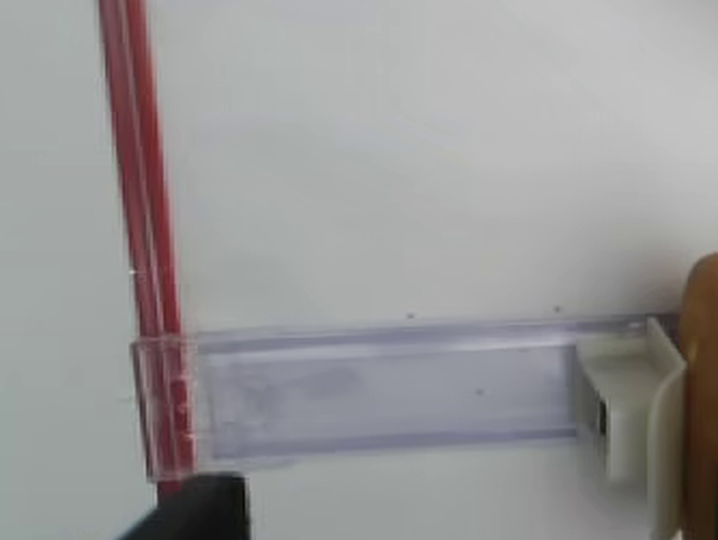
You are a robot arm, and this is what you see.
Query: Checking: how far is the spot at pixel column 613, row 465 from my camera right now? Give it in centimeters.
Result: 23.6
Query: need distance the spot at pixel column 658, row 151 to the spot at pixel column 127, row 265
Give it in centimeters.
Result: 13.7
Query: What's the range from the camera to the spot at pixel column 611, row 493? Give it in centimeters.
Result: 28.7
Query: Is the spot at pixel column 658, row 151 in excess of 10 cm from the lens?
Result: yes
